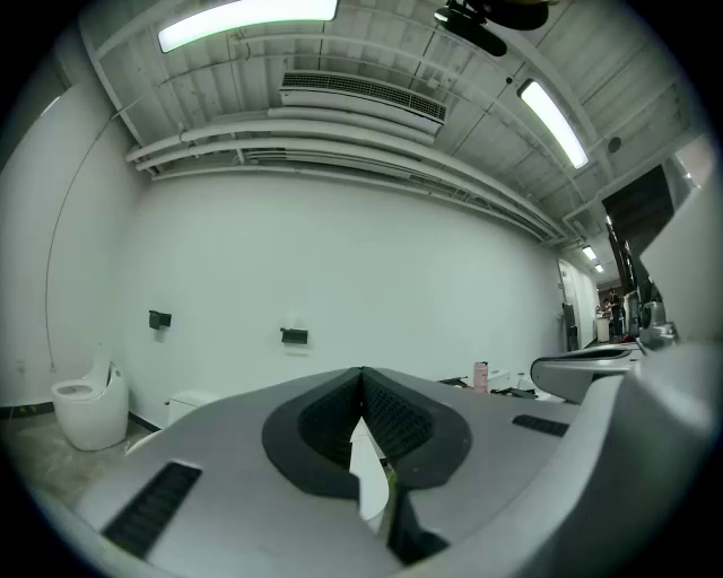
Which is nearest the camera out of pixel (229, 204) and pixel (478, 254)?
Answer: Pixel (229, 204), by the look of it.
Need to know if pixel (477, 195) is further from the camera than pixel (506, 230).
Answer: No
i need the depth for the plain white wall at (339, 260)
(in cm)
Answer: About 132 cm.
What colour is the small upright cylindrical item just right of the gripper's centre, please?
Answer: The small upright cylindrical item is pink.
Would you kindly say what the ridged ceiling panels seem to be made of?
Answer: The ridged ceiling panels seem to be made of metal.
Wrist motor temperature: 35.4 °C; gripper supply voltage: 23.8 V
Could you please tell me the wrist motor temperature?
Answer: The wrist motor temperature is 35.4 °C.
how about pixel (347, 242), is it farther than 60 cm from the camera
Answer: Yes
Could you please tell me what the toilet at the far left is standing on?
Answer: The toilet at the far left is standing on the floor.
